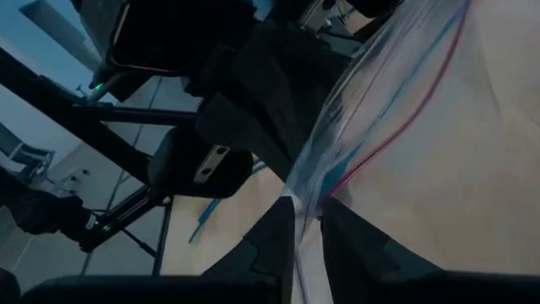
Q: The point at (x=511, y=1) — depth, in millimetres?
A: 394 millimetres.
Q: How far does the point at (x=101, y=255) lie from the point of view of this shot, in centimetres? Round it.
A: That's 219 centimetres.
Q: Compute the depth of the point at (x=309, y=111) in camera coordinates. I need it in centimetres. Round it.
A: It's roughly 14 centimetres from the lens.
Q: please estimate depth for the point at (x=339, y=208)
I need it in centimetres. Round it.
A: It's roughly 9 centimetres from the lens.
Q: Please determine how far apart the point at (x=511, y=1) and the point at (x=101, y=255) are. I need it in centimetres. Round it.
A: Close to 250 centimetres.
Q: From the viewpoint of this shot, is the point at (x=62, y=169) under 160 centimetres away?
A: nope
